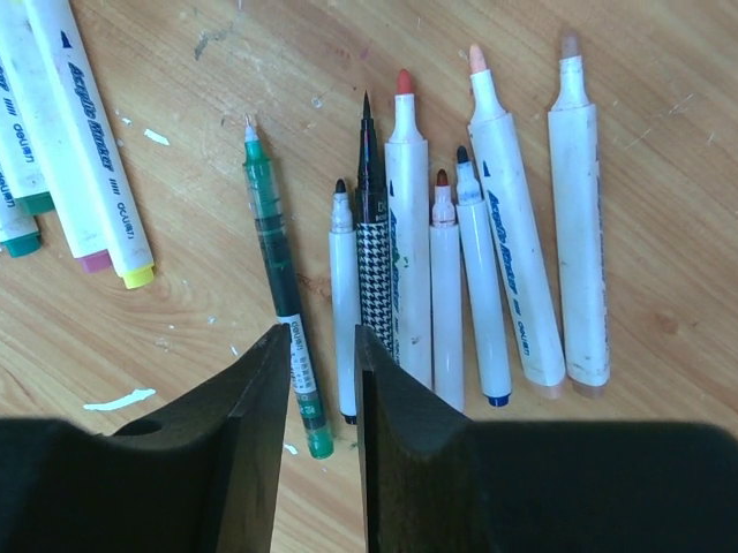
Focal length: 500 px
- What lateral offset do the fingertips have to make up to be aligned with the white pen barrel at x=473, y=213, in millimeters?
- right by 45 mm
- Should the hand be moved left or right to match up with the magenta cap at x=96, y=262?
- left
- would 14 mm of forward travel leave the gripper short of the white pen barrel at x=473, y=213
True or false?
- true
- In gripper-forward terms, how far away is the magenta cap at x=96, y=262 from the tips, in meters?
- around 0.03 m
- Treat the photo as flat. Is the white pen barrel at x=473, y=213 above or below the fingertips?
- above
